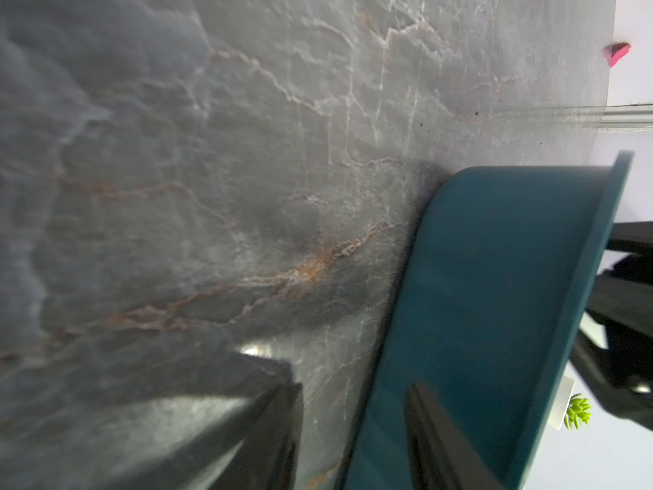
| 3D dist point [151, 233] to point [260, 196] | 26 mm |
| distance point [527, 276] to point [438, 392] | 51 mm |
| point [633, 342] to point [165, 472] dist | 169 mm |
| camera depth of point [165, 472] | 77 mm |
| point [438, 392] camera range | 101 mm |
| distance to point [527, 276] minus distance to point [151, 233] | 26 mm |
